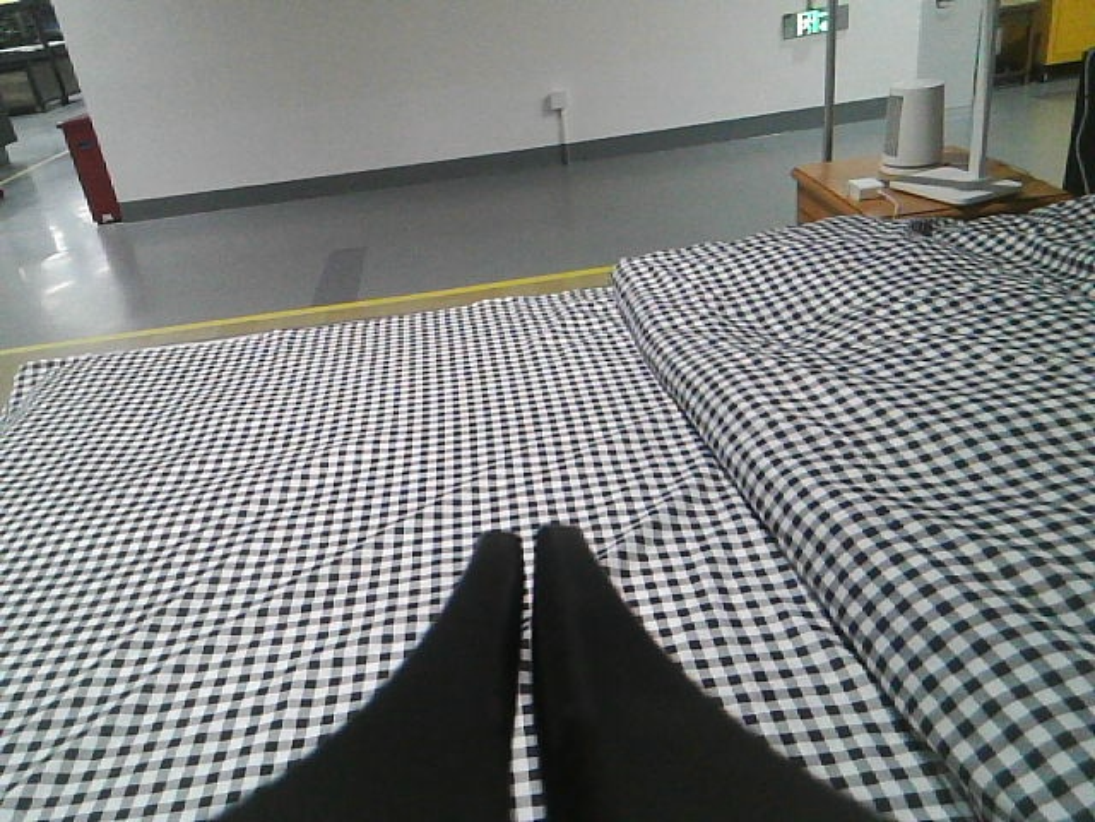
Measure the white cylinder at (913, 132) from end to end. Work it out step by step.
True size ~ 18.7 cm
Edge pixels: (911, 169), (917, 80)
Apparent size = sqrt((917 - 911)**2 + (169 - 80)**2) = 89 px
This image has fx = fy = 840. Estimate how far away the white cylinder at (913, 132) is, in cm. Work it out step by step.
Distance = focal length * true size / apparent size = 840 * 18.7 / 89 = 176.5 cm
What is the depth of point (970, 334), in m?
0.975
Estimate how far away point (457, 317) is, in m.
1.479
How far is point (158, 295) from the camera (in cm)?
354.0
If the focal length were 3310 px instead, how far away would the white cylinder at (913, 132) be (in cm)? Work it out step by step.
Distance = focal length * true size / apparent size = 3310 * 18.7 / 89 = 695.5 cm
